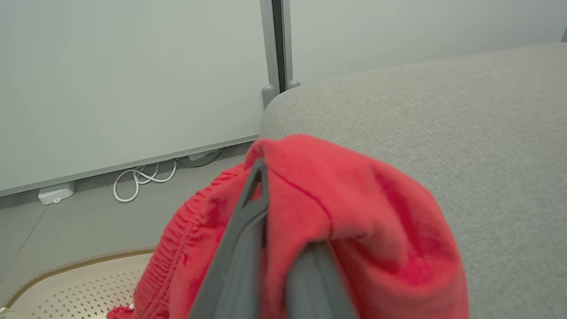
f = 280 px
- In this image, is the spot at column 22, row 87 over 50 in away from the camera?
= no
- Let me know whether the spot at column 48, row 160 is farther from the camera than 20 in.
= yes
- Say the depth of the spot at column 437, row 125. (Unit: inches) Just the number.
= 13.1
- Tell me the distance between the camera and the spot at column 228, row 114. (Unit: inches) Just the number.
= 32.4
